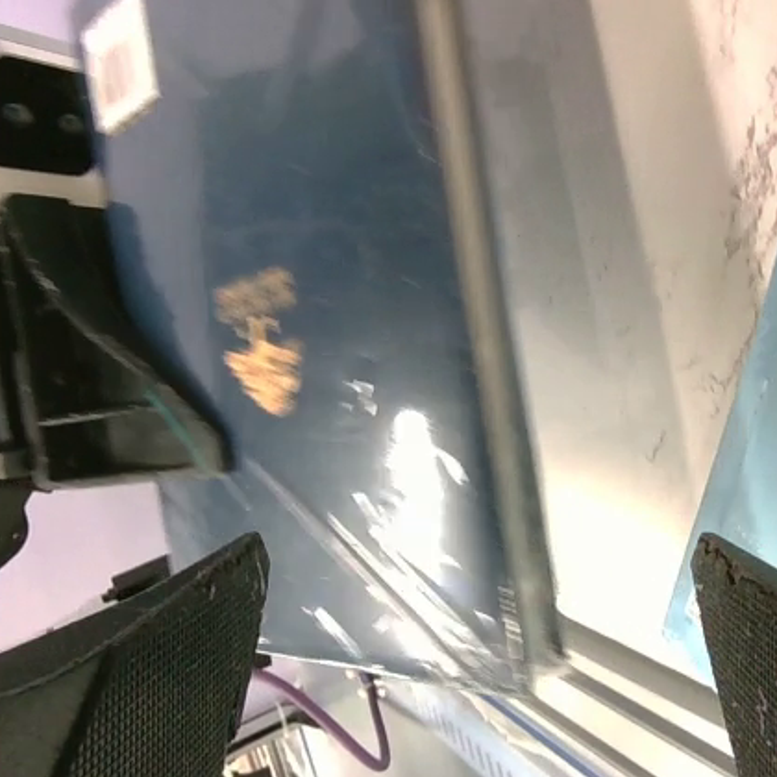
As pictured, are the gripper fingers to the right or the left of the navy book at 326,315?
right
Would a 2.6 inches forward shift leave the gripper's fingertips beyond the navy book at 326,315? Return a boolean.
true
